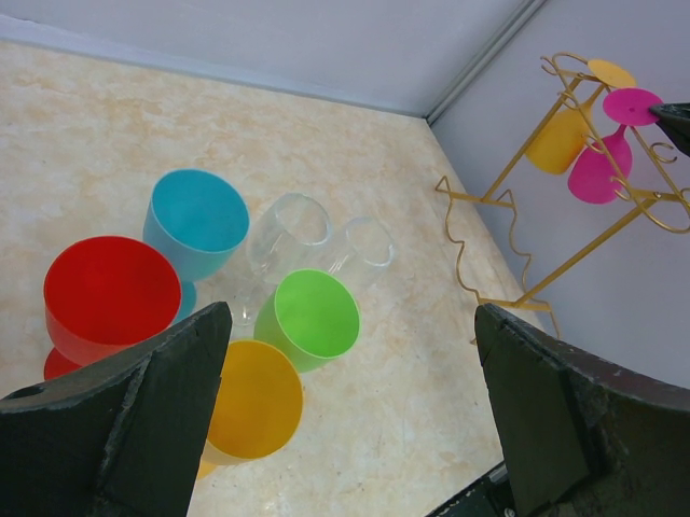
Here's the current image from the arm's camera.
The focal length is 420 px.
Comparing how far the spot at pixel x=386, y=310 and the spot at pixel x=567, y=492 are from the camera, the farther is the spot at pixel x=386, y=310.
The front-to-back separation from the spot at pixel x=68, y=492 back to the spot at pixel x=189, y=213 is 333 mm.
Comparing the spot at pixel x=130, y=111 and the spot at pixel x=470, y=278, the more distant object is the spot at pixel x=470, y=278.
